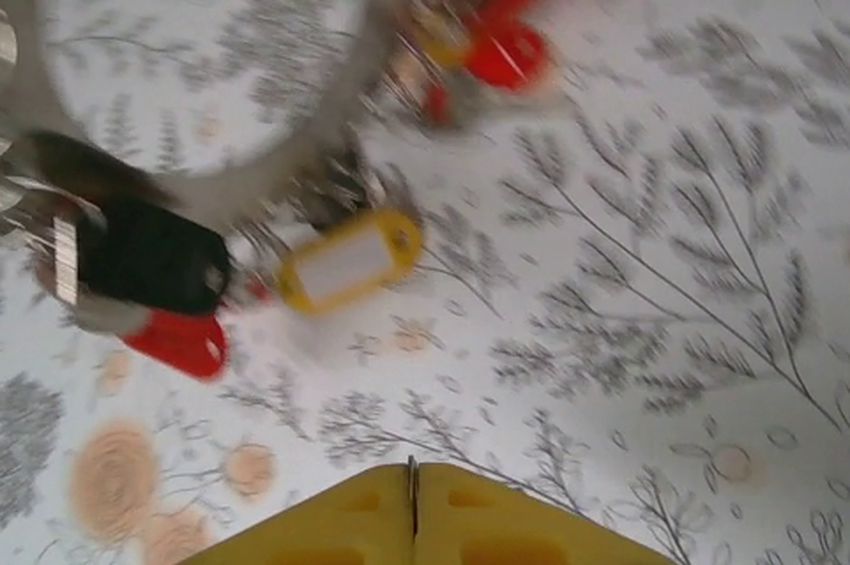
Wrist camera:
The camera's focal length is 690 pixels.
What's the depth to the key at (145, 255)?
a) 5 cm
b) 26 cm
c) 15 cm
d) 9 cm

c)

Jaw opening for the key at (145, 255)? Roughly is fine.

2 cm

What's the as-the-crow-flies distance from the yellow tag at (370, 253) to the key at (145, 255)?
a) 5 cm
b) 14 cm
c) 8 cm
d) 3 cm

c)

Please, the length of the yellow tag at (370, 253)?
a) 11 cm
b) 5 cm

b)

